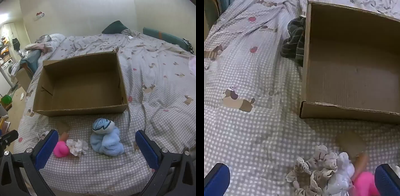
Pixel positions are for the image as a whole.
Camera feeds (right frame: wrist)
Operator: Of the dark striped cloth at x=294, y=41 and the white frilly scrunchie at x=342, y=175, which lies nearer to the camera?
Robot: The white frilly scrunchie
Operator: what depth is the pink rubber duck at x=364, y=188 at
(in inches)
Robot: ~7.7 inches
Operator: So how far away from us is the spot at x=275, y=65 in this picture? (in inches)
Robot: ~14.7 inches
